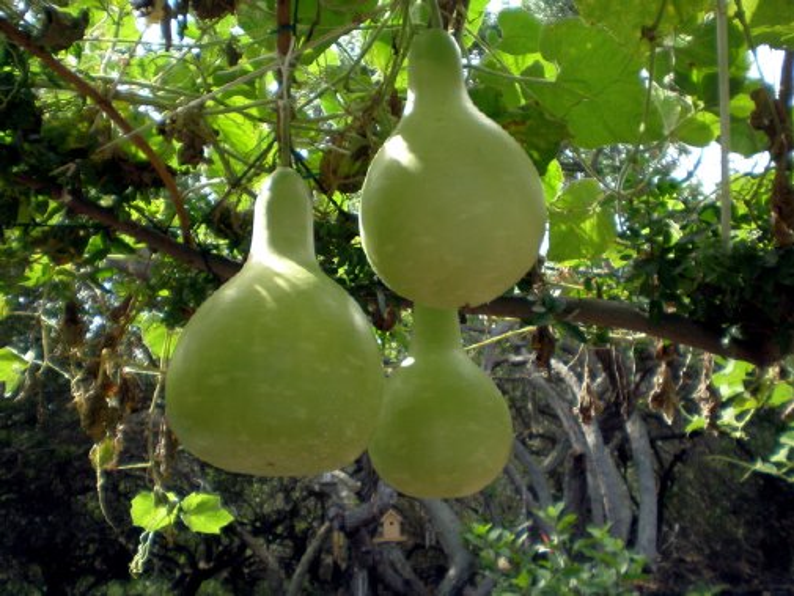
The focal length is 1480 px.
Taking its longest dimension, the pale green gourd at (275, 357) measures about 0.3 metres.
The small green fruit at (441, 417) lies at roughly 1.7 metres from the camera.
The pale green gourd at (275, 357) is roughly 0.2 metres across.
